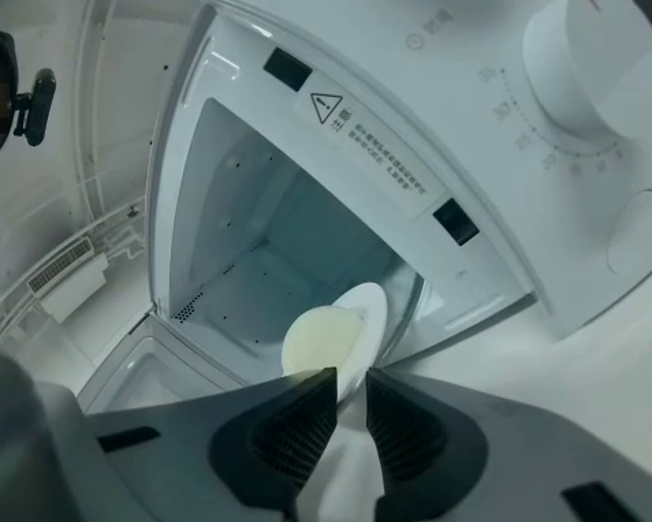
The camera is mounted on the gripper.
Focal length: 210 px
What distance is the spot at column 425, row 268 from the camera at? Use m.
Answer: 0.099
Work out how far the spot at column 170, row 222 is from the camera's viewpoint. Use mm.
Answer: 143
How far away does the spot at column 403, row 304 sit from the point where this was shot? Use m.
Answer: 0.139
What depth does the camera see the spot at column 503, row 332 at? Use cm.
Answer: 10.1
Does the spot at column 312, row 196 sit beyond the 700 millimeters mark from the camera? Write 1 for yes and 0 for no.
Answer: 0
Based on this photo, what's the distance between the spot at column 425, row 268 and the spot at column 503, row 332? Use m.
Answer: 0.077
